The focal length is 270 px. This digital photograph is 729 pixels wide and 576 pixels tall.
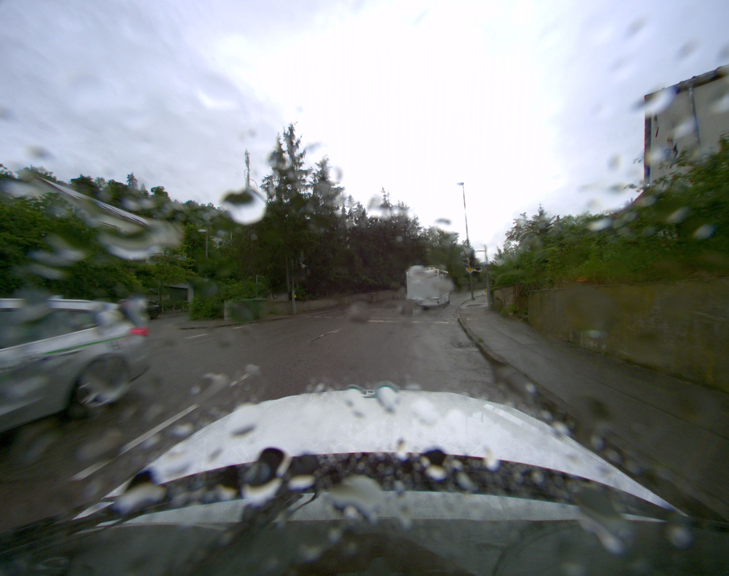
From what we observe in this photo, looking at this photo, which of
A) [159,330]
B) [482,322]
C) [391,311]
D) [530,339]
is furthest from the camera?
[391,311]

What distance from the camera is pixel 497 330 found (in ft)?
28.2

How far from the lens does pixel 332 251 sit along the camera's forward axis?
74.4 feet

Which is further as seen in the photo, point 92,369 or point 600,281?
point 600,281

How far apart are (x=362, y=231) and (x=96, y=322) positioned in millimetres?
25941

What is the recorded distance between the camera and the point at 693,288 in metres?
3.76

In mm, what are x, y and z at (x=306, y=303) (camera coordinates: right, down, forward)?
(-4685, 1231, 20242)

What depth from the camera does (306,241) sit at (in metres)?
18.6

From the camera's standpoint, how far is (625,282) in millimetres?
4921

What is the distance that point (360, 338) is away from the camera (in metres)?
8.48

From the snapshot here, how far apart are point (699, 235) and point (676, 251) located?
362 mm

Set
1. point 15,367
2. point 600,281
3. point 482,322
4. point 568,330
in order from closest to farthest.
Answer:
1. point 15,367
2. point 600,281
3. point 568,330
4. point 482,322

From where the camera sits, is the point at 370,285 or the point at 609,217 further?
the point at 370,285

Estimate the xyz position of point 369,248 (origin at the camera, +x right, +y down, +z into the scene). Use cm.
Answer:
(-2, -396, 2870)

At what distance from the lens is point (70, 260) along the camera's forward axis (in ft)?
59.0

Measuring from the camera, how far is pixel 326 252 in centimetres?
2061

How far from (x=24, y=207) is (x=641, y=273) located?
3577cm

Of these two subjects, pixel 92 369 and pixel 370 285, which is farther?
pixel 370 285

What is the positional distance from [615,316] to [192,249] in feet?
189

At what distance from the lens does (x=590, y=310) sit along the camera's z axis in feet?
18.8

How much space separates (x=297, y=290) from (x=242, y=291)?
4.88 metres

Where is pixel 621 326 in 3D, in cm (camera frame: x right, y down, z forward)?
(453, 71, 491)

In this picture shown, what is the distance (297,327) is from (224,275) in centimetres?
972
